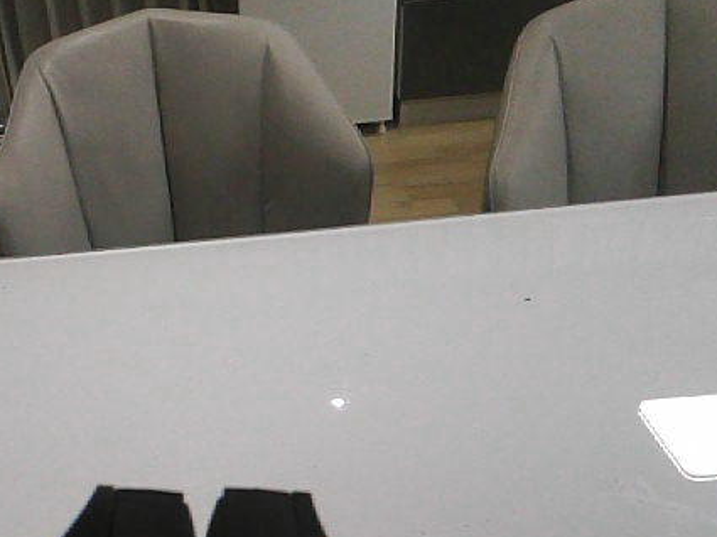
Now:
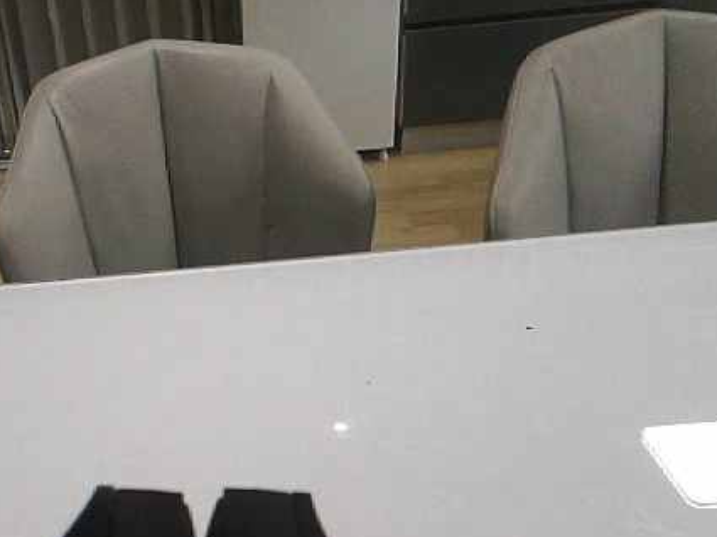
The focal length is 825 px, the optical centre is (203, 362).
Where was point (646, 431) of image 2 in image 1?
[644, 404]
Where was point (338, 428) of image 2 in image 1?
[335, 403]
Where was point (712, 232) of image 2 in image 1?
[713, 202]
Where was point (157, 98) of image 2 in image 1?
[152, 69]
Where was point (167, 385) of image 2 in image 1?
[164, 360]
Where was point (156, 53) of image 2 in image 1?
[150, 22]
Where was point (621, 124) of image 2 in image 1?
[622, 93]
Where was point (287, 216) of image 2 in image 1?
[284, 190]
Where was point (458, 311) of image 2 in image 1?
[456, 284]
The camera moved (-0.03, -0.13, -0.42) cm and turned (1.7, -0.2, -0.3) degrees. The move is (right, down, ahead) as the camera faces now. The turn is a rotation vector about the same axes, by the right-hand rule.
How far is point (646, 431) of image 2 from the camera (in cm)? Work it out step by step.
Same point in image 1: (644, 404)
Lens distortion: small
With the camera's turn undone = (644, 404) rotated by (-1.7, 0.2, 0.3) degrees = (648, 431)
Disparity in x = 648 - 646 = 2 px, too small to triangulate
Depth by eye ≈ 59.3 cm
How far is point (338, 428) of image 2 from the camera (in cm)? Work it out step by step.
Same point in image 1: (335, 403)
Lens distortion: small
With the camera's turn undone = (335, 403) rotated by (-1.7, 0.2, 0.3) degrees = (338, 428)
Disparity in x = 338 - 338 = 0 px, too small to triangulate
Depth by eye ≈ 62.8 cm
